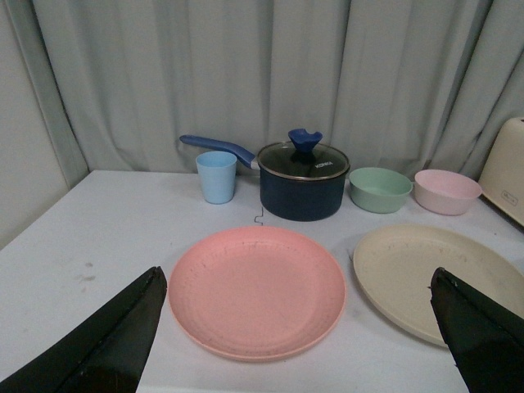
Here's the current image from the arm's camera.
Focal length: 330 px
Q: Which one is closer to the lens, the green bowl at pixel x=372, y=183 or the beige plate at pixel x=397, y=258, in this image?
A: The beige plate.
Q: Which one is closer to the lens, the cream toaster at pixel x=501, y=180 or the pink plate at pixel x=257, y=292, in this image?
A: The pink plate.
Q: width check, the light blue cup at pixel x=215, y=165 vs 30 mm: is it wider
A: Yep.
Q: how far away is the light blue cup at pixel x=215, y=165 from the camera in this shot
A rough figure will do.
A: 641 mm.
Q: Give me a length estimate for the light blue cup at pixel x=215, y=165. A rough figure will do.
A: 102 mm.
